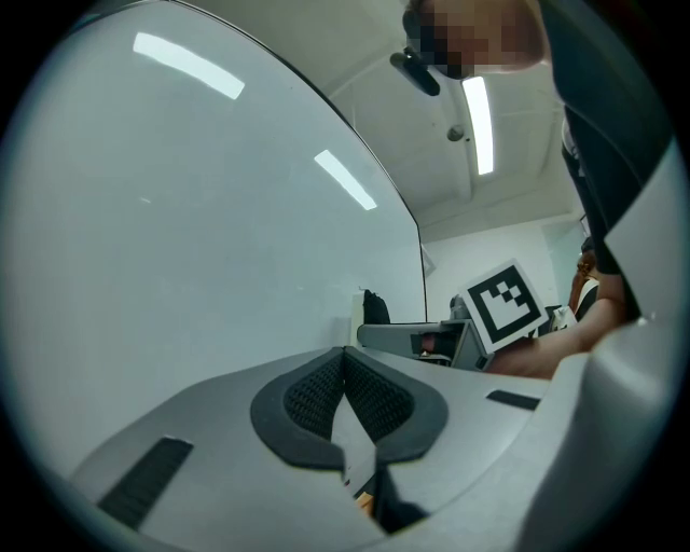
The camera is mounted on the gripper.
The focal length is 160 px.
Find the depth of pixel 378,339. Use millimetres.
Roughly 170 millimeters.
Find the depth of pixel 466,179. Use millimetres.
Roughly 2168 millimeters.
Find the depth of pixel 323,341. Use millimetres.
Roughly 190 millimeters.
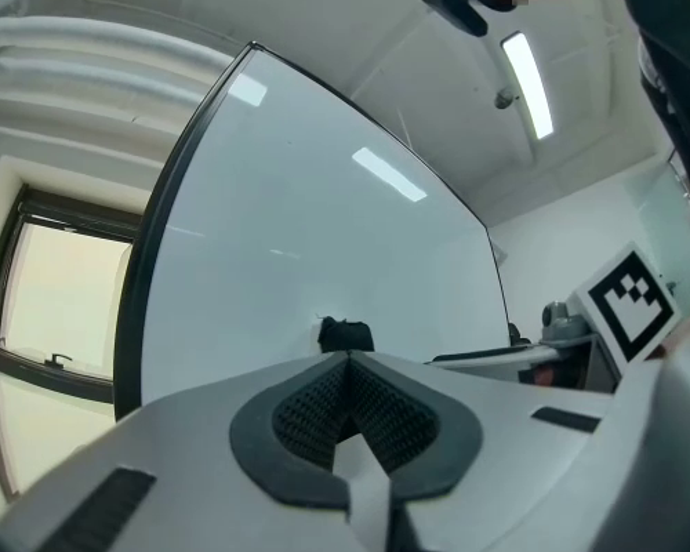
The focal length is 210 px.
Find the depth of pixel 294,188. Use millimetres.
Roughly 222 millimeters.
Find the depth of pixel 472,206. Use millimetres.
Roughly 3060 millimeters.
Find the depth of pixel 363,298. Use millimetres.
Roughly 253 millimeters.
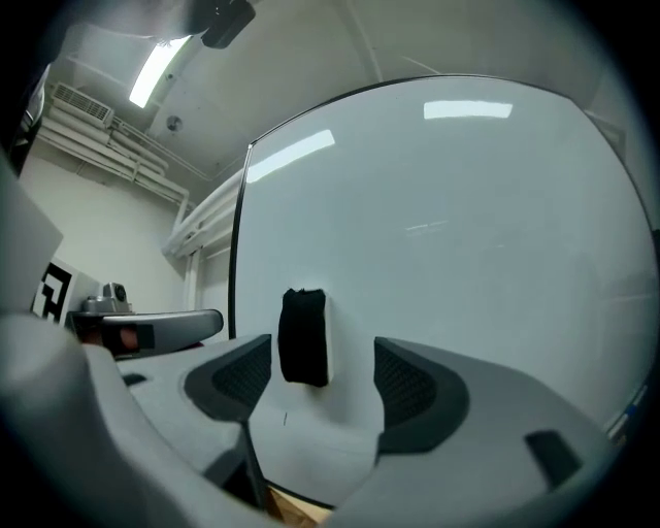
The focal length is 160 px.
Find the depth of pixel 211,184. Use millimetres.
Roughly 1960 millimeters.
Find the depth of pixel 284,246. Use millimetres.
Roughly 237 millimeters.
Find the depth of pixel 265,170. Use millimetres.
Roughly 310 millimeters.
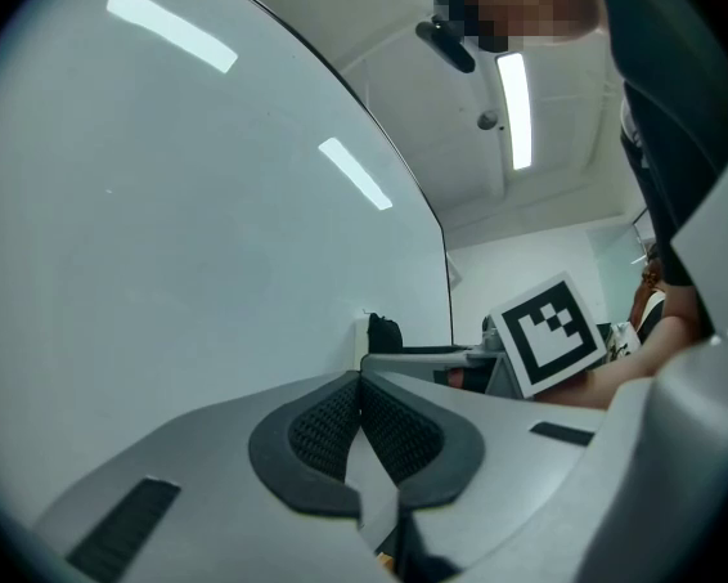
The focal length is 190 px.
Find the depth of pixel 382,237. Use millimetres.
Roughly 307 millimeters.
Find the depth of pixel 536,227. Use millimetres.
Roughly 2289 millimeters.
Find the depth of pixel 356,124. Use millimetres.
Roughly 287 millimeters.
